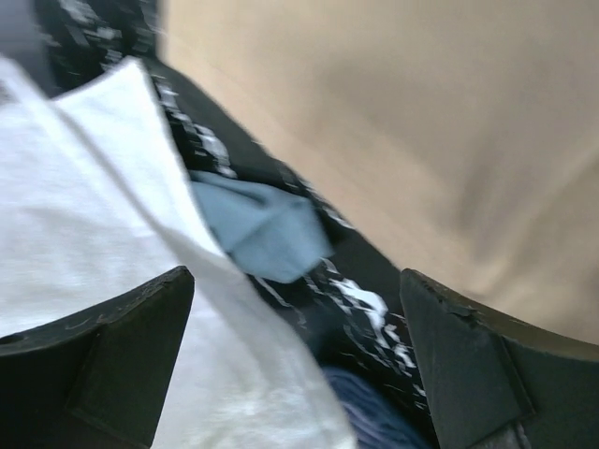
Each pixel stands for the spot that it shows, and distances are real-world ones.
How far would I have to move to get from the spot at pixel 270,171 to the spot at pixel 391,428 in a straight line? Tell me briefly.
Looks like 19.6 cm.
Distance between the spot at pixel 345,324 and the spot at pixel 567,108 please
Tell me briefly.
approx 19.5 cm
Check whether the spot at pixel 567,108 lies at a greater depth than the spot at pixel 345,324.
No
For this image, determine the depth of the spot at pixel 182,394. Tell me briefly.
Looks like 20.9 cm.
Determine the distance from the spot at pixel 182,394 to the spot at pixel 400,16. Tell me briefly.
About 21.6 cm, straight-line.
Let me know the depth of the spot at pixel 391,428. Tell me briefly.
Close to 25.3 cm.
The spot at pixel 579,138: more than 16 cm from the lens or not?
No
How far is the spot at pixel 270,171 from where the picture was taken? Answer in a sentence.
The camera is 23.1 cm from the spot at pixel 270,171.
